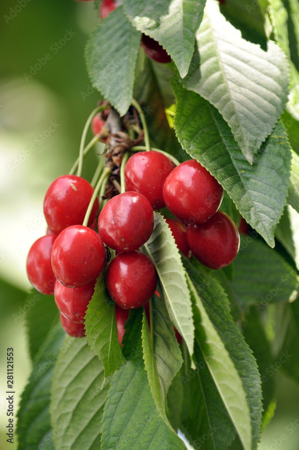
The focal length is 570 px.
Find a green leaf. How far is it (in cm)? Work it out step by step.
Pixel: (233, 165)
Edge pixels: (172, 84), (282, 212)
Span in the image = √((282 - 172)² + (212 - 84)²) = 169 px
True span ≈ 6.1 cm
Depth = focal length · true span / span in the image = 570 · 6.1 / 169 = 20.6 cm
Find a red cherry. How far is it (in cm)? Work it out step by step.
Pixel: (192, 193)
Edge pixels: (180, 164), (203, 222)
Span in the image = √((203 - 180)² + (222 - 164)²) = 62 px
True span ≈ 2.2 cm
Depth = focal length · true span / span in the image = 570 · 2.2 / 62 = 20.2 cm
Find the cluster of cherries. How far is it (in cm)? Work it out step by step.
Pixel: (126, 233)
Edge pixels: (29, 278), (221, 190)
Span in the image = √((221 - 29)² + (278 - 190)²) = 211 px
True span ≈ 7.7 cm
Depth = focal length · true span / span in the image = 570 · 7.7 / 211 = 20.8 cm
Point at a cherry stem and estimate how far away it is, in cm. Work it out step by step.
Pixel: (84, 139)
Edge pixels: (78, 176), (97, 106)
Span in the image = √((97 - 78)² + (176 - 106)²) = 73 px
True span ≈ 3.2 cm
Depth = focal length · true span / span in the image = 570 · 3.2 / 73 = 25.0 cm
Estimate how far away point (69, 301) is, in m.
0.213
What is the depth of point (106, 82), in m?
0.240
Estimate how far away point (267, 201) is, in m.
0.200
